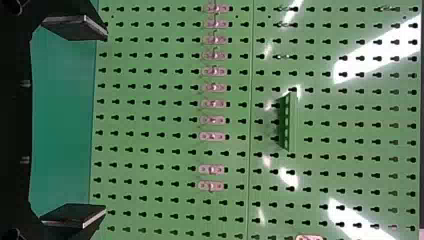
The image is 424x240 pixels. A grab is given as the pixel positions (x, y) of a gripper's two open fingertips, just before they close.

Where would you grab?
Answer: [[277, 126], [300, 125]]

